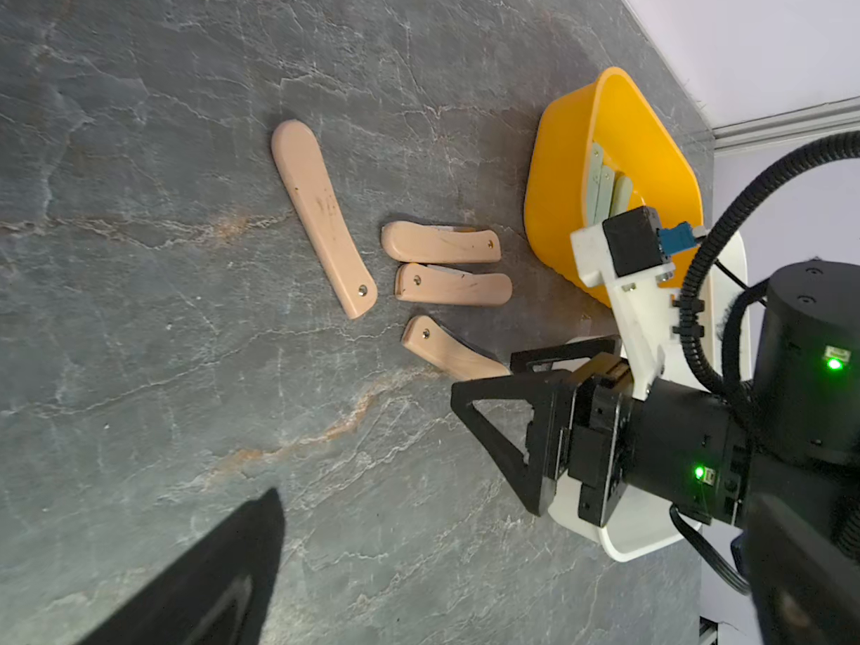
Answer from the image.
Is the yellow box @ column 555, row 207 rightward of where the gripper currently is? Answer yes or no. yes
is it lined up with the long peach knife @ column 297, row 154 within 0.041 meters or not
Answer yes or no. no
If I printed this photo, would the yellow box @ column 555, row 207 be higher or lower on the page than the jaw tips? higher
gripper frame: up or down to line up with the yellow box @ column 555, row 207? down
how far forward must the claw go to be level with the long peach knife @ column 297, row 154 approximately 169 millimeters
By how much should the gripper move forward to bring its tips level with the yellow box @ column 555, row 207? approximately 266 millimeters
